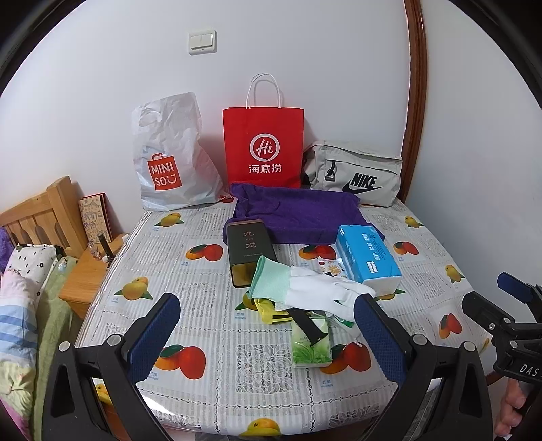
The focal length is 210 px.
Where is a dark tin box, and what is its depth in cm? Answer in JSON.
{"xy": [249, 249], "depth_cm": 35.8}
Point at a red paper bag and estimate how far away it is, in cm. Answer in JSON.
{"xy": [263, 145], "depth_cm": 55.5}
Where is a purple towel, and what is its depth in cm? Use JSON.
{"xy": [297, 211], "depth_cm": 57.1}
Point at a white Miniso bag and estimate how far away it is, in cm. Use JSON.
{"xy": [169, 159], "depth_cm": 45.9}
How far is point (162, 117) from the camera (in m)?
0.390
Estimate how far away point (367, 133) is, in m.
0.664
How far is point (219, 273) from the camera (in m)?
0.395
